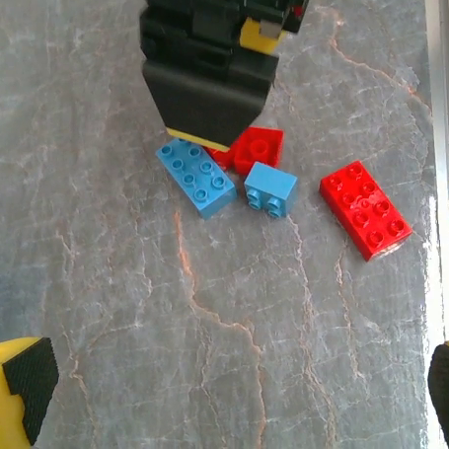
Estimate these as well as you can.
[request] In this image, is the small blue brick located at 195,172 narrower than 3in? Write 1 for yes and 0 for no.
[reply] 1
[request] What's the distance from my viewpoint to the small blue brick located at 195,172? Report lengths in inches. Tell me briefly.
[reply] It's about 11.4in away.
